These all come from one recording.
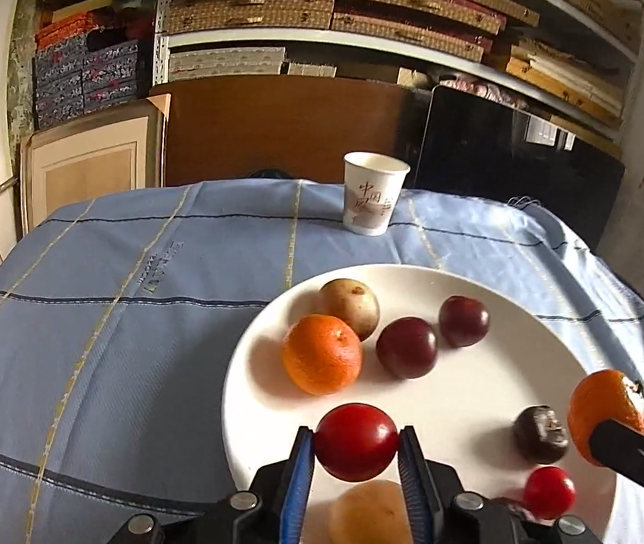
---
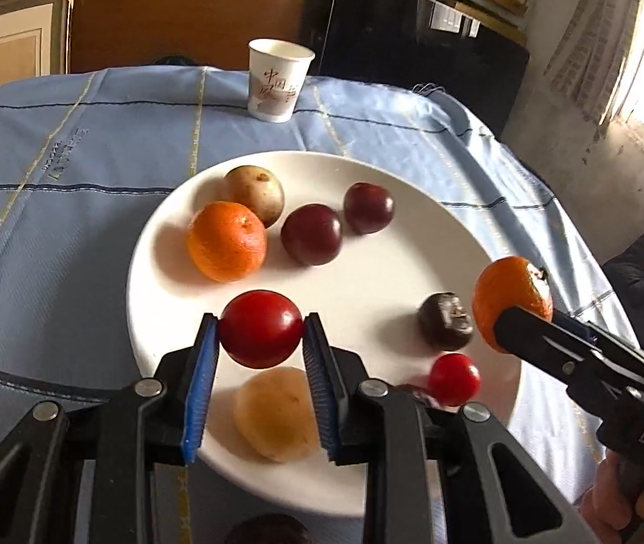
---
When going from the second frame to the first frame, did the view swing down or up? up
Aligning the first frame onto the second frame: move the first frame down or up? up
